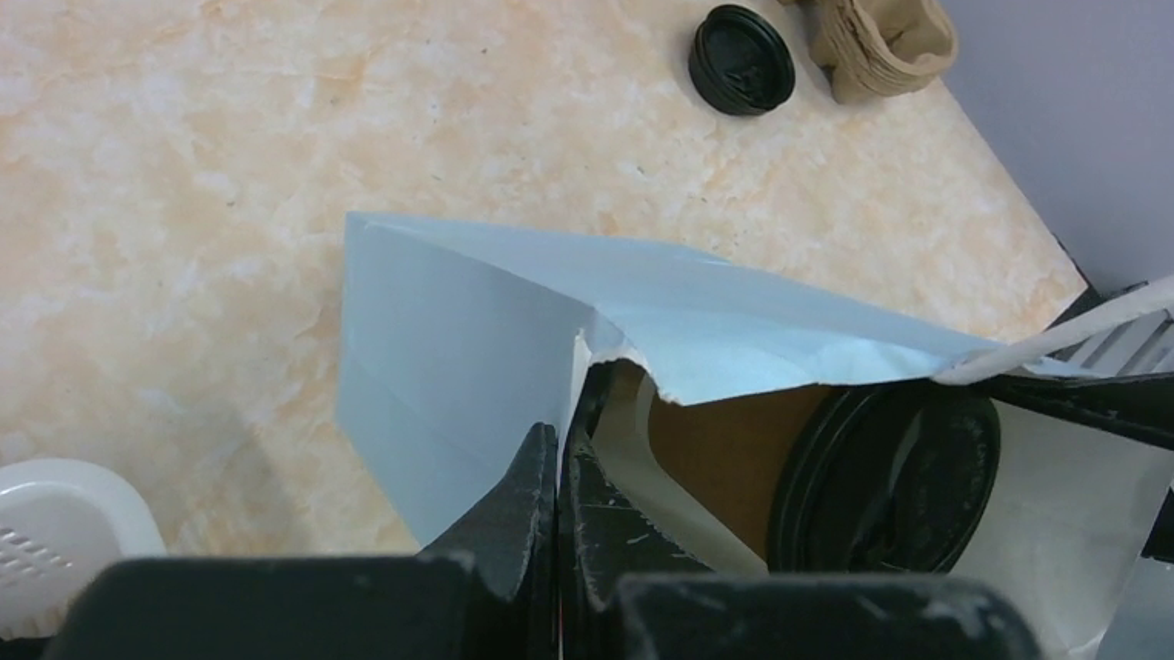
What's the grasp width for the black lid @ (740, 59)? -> about 9 centimetres
